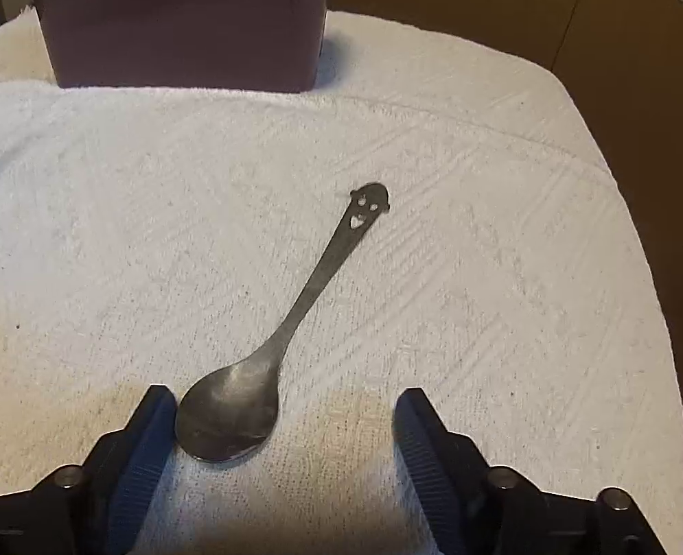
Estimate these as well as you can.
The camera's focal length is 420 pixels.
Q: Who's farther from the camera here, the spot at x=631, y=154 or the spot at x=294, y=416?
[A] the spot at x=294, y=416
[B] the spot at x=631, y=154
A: [B]
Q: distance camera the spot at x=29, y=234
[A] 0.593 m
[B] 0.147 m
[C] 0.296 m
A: [B]
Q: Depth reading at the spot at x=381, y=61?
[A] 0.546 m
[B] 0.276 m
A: [B]
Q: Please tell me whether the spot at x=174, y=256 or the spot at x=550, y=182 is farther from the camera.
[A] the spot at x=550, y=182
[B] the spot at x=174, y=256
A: [A]
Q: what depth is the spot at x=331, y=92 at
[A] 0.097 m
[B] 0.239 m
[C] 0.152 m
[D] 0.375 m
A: [B]
